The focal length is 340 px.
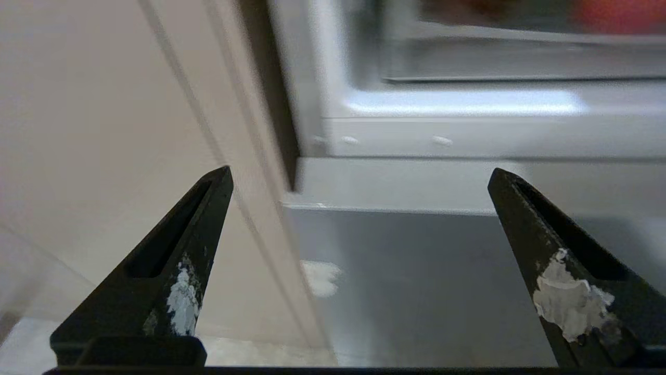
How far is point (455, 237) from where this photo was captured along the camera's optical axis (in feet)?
0.986

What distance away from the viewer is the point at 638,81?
292mm

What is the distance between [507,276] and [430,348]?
0.634ft

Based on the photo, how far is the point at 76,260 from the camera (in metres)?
0.438

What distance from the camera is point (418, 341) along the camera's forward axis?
459 millimetres

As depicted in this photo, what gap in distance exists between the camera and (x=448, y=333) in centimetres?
43.7

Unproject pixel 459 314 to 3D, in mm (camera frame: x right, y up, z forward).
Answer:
(147, -143, 398)

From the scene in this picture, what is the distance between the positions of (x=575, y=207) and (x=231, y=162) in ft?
0.997

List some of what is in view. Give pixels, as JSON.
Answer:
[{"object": "closed grey door panel", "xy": [417, 281]}]

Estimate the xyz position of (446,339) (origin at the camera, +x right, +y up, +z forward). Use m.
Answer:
(0.149, -0.195, 0.450)

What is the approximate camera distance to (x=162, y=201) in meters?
0.355

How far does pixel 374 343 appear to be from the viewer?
1.545 ft

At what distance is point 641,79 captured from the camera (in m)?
0.292
